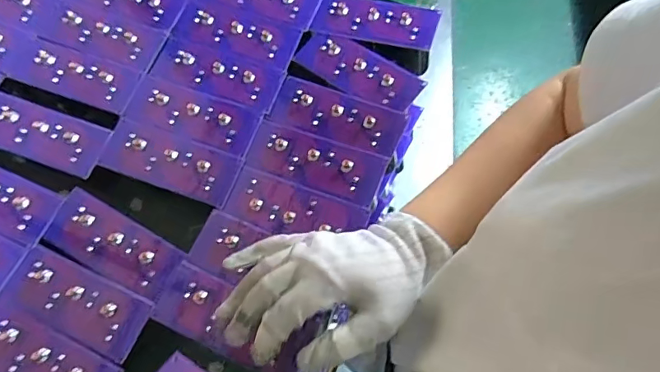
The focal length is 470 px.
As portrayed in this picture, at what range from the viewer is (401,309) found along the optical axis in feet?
1.021

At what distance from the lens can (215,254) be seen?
42.7 cm

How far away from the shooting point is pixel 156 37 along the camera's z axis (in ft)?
1.709

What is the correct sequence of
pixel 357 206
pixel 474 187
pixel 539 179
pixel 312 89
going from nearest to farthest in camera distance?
1. pixel 539 179
2. pixel 474 187
3. pixel 357 206
4. pixel 312 89

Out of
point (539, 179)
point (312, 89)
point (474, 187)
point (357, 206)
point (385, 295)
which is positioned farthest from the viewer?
point (312, 89)

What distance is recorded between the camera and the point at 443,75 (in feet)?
5.262

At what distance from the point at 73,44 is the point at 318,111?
28.8 centimetres

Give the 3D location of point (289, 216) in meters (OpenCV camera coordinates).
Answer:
(-0.037, 0.028, 0.433)

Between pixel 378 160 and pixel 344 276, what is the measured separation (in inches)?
6.42

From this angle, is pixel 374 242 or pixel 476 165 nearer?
pixel 374 242

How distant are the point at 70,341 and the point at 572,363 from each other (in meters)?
0.392

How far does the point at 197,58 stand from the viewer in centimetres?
51.1

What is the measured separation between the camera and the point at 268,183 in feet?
1.481

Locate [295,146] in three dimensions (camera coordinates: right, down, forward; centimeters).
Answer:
(-3.4, -3.8, 46.1)

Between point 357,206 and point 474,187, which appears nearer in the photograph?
point 474,187

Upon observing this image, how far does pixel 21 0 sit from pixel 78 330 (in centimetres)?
38.3

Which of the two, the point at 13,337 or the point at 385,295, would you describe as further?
the point at 13,337

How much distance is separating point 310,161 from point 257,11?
0.197m

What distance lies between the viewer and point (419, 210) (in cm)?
37.1

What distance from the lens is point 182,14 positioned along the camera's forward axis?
20.92 inches

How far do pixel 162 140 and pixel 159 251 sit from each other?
11.5cm

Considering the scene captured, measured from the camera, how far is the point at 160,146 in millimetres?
473

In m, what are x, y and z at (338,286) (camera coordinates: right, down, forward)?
(0.006, 0.066, 0.307)
